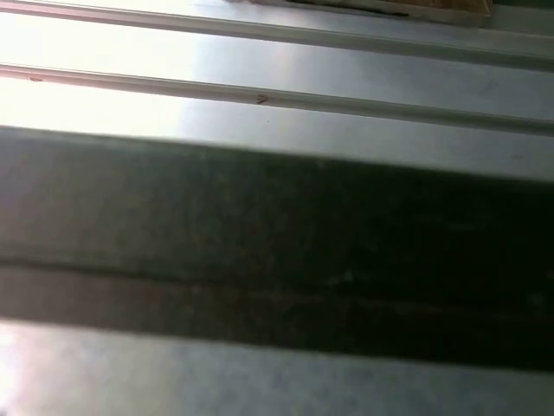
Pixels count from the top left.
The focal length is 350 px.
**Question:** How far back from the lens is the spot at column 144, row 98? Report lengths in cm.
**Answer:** 19.7cm.

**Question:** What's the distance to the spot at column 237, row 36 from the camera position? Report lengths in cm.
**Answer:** 20.2cm.

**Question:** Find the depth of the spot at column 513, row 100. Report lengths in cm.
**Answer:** 19.9cm.

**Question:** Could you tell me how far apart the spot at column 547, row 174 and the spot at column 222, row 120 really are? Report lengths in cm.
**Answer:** 18.8cm.

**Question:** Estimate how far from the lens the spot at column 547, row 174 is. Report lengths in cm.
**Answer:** 19.4cm.

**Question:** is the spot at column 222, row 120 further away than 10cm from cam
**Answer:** Yes.

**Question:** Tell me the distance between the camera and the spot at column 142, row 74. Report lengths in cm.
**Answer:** 19.8cm.

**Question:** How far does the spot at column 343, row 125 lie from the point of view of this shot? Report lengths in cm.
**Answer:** 19.7cm.

